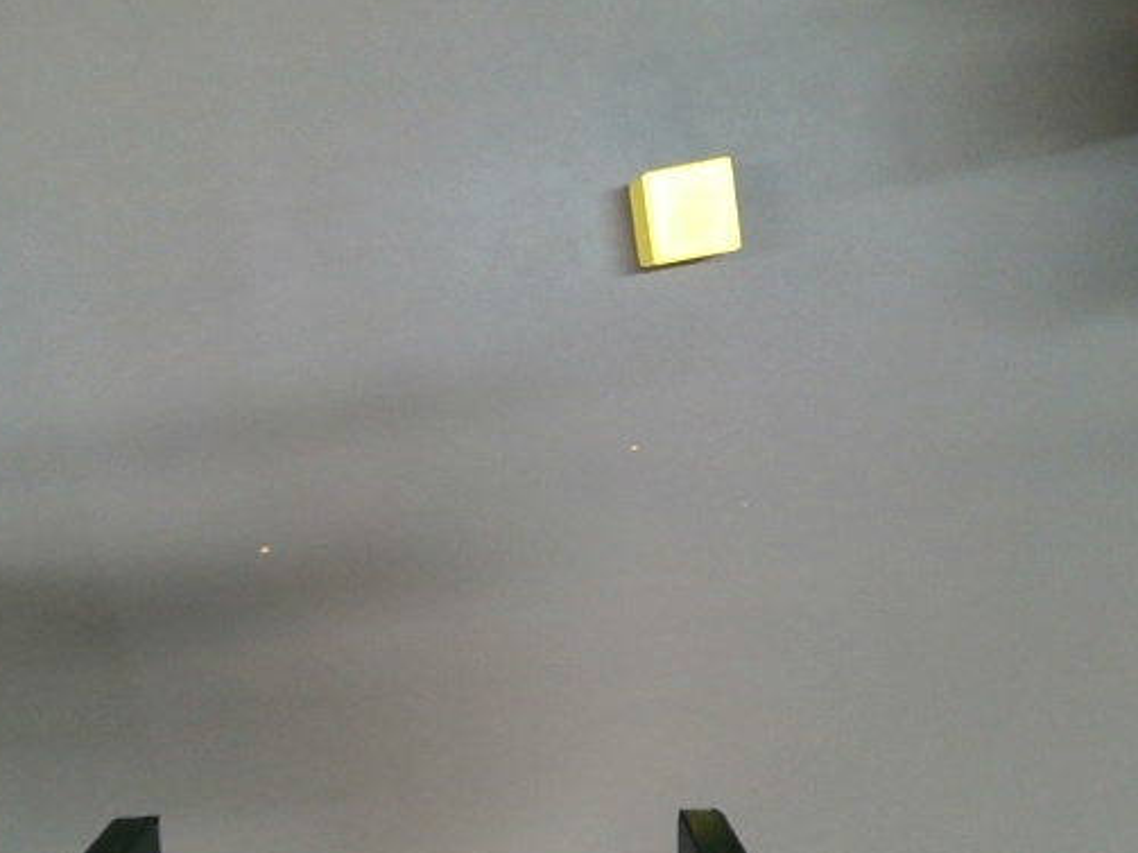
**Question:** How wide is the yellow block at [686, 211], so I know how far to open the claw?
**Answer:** About 5.5 cm across.

